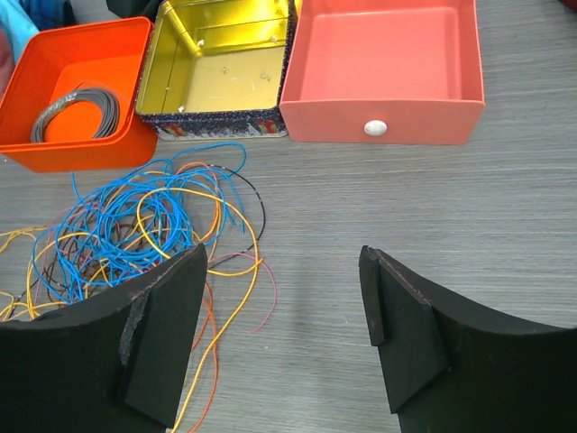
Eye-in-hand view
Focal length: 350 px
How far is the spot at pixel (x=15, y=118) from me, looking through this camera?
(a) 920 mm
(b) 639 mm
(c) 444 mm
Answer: (c)
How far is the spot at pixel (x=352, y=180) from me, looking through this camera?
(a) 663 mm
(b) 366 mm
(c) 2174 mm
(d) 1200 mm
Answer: (b)
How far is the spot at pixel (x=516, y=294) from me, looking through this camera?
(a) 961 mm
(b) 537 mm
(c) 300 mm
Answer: (c)
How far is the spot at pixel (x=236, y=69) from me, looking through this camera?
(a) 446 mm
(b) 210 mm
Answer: (a)
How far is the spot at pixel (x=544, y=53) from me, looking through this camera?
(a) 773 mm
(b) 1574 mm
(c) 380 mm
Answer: (c)
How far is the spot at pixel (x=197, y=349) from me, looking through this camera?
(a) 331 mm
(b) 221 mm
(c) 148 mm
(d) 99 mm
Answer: (a)
